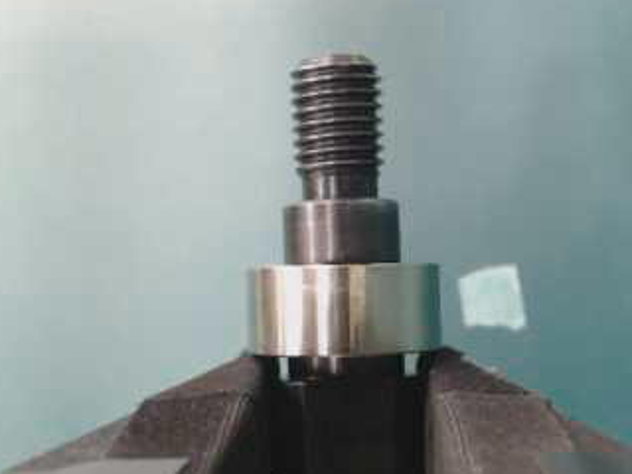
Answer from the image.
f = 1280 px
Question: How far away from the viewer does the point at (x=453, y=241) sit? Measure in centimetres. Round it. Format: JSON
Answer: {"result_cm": 22}

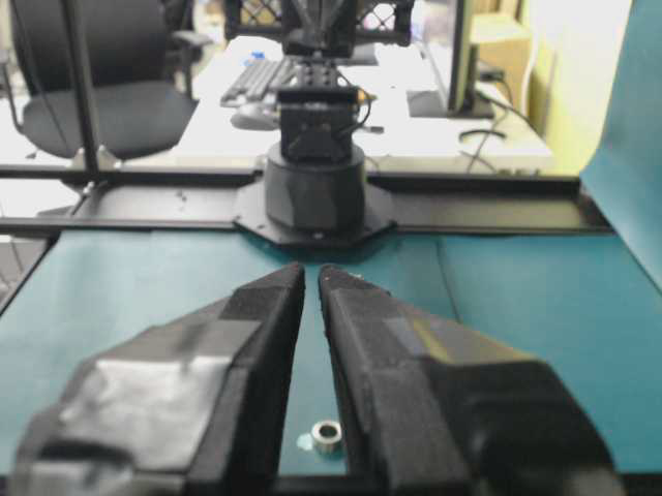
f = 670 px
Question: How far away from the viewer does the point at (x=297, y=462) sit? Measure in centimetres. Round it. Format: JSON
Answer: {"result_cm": 44}

